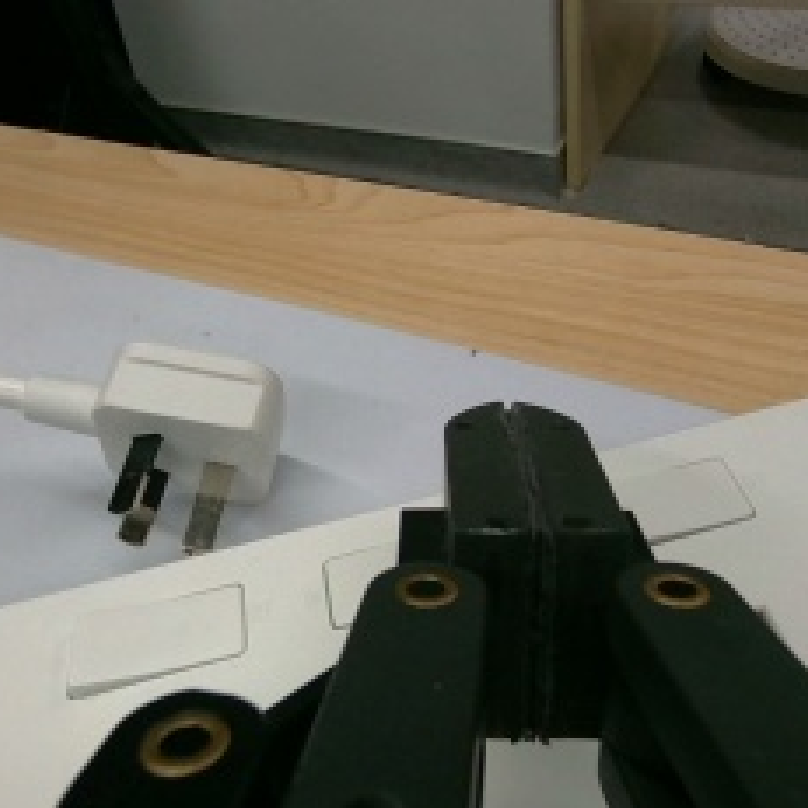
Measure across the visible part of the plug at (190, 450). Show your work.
Real size: about 3.6 cm
Endpoints: (99, 437), (276, 463)
Size in pixels = sqrt((276 - 99)^2 + (463 - 437)^2) = 179 px
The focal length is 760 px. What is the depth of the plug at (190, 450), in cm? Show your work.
Distance = focal length * real size / size in pixels = 760 * 3.6 / 179 = 15.3 cm
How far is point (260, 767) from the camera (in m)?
0.05
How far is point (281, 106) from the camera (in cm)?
151.2
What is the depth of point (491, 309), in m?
0.25
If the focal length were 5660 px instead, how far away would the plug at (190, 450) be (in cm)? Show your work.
Distance = focal length * real size / size in pixels = 5660 * 3.6 / 179 = 113.8 cm
